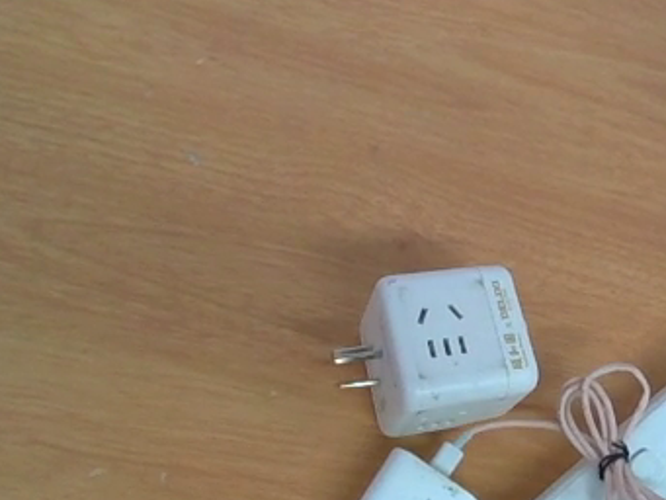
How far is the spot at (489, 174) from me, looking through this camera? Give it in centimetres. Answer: 40.7
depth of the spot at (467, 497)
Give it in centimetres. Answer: 29.6
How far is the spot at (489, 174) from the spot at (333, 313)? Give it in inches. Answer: 4.7
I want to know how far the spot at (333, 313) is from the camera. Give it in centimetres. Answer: 35.8
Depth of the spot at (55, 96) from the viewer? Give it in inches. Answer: 15.5
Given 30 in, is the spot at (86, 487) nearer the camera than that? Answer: Yes
